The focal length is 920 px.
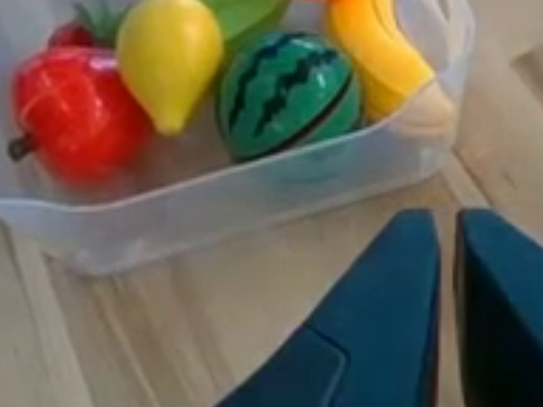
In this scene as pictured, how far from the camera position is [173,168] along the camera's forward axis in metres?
0.419

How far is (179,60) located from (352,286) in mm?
301

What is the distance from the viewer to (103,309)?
0.393m

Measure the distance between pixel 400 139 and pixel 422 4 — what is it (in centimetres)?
8.2

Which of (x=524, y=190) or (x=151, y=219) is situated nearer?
(x=151, y=219)

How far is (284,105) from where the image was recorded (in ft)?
1.195

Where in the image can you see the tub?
(12, 190)

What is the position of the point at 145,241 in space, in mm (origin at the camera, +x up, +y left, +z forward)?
(-14, 49, 377)

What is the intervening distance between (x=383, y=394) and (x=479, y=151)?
1.127 feet

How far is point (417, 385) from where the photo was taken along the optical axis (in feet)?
0.223

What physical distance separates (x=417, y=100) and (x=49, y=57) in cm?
15.9

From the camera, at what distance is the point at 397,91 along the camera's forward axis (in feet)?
1.239

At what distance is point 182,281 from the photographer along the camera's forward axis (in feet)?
1.290

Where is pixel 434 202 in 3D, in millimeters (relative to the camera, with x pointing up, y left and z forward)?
(1, -70, 388)

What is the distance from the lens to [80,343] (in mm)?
388

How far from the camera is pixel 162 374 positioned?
0.375 meters
